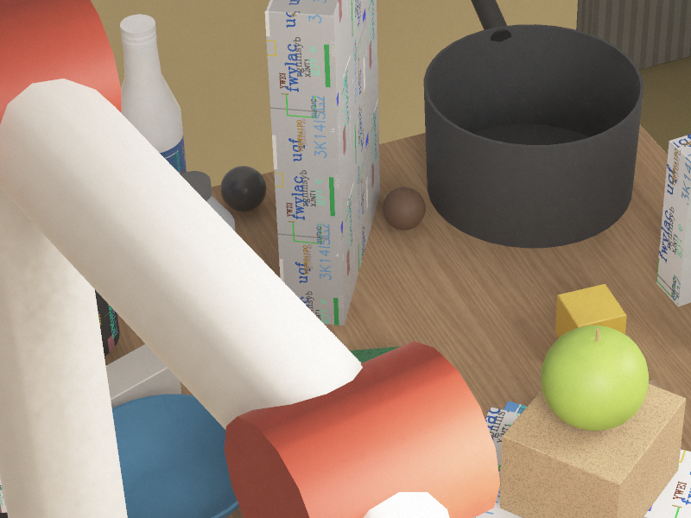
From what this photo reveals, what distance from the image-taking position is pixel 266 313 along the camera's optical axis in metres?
1.000

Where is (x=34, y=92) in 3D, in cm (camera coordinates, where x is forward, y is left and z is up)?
(103.3, 15.6, 8.3)

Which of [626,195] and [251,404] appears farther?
[626,195]

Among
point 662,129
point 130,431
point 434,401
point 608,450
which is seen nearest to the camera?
point 434,401

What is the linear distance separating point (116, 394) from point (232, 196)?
297mm

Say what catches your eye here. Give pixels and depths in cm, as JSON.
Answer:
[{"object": "box", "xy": [591, 461], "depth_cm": 146.1}]

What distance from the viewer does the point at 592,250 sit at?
1.866 meters

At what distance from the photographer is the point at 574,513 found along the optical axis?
1.486m

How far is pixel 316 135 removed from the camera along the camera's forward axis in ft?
5.473

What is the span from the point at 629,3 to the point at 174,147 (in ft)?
5.377

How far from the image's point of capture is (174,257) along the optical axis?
39.63 inches

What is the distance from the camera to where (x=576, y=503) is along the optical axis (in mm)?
1479

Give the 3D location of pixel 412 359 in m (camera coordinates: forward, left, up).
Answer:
(1.002, -0.033, -0.049)

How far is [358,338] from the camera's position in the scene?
5.836ft

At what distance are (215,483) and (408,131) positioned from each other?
66.74 inches

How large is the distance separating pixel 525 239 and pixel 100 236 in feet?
2.936

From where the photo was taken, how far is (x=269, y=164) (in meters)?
3.219

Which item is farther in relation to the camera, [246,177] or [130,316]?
[246,177]
